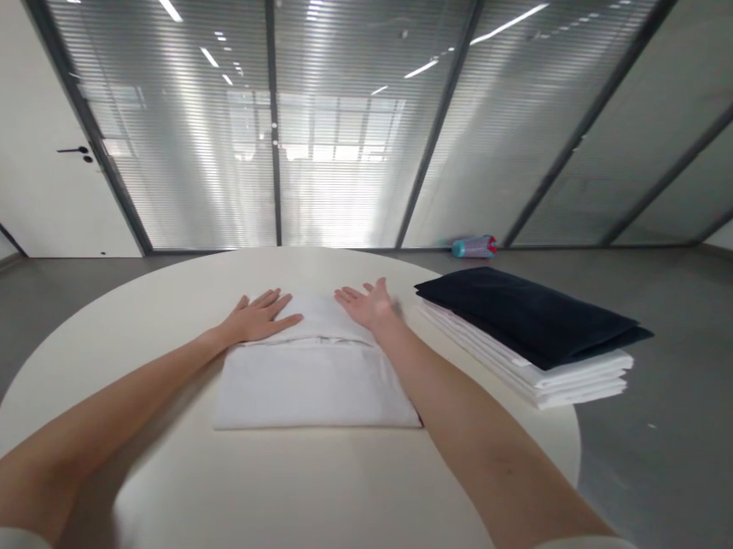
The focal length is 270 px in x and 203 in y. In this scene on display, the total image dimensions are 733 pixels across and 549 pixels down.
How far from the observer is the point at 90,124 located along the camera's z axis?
1.31 metres

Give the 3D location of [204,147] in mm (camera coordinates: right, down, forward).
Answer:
(-2063, -2163, 3220)

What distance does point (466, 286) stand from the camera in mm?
457

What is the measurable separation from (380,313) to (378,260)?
0.35m

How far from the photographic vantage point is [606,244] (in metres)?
3.83

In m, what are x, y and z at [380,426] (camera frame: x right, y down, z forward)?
(0.014, 0.220, 0.294)

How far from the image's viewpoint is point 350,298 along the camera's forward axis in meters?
0.53

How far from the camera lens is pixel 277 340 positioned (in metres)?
0.39

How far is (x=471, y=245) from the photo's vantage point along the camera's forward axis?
8.612ft

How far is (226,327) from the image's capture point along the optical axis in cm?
36.2

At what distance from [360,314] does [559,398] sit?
28.2cm

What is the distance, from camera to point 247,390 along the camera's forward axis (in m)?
0.29

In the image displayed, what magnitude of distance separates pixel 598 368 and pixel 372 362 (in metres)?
0.28

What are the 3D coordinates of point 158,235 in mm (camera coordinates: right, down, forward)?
(-3076, -781, 3510)

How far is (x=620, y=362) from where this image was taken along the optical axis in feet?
1.37
